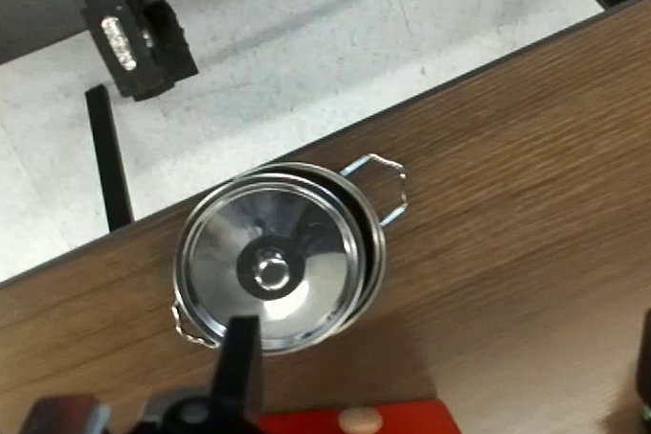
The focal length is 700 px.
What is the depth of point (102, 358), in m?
0.402
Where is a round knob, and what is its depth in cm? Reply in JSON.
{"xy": [359, 422], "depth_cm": 36.1}
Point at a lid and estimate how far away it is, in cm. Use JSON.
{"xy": [270, 254], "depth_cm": 34.6}
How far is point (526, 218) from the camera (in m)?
0.393
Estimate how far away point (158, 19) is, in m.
0.311
